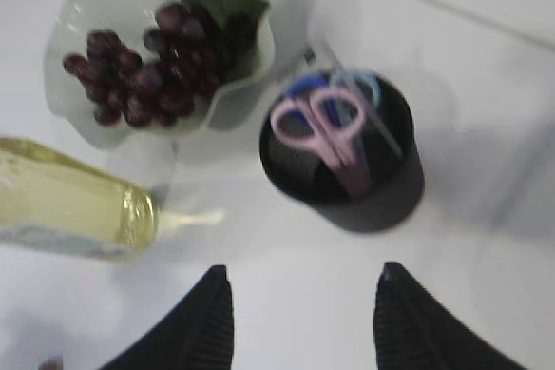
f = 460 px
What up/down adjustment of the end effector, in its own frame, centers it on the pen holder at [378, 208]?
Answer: down: 5.3 cm
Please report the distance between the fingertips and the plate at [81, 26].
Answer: 40.6 cm
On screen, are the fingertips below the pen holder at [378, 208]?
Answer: yes
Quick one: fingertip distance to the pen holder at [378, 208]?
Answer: 15.4 cm
